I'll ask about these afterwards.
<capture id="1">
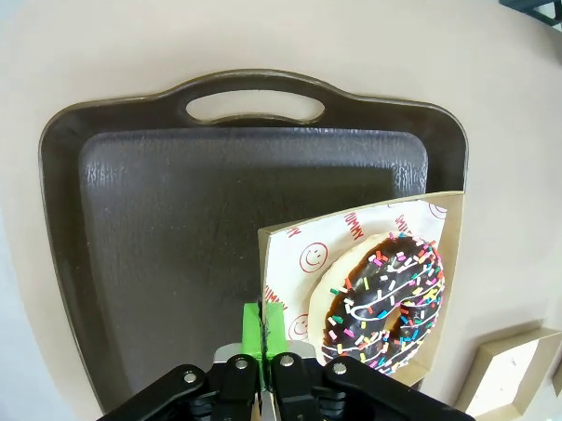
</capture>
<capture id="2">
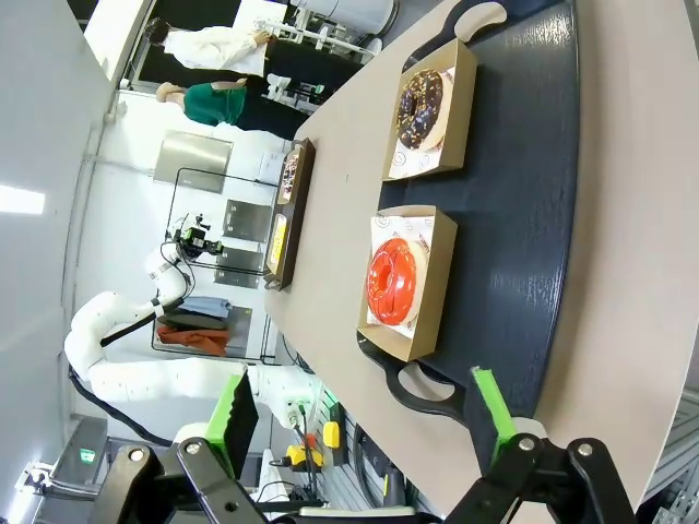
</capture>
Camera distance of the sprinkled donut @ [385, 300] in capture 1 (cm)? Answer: 15.5
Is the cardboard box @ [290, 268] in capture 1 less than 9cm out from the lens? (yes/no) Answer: No.
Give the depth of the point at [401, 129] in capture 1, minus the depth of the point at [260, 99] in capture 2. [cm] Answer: -259.8
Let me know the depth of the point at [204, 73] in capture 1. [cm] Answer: 20.8
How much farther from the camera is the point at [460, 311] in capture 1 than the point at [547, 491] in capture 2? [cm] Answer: 19.6
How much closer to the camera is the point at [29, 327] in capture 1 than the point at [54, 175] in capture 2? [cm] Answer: 257.5
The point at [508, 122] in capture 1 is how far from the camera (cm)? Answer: 24.1
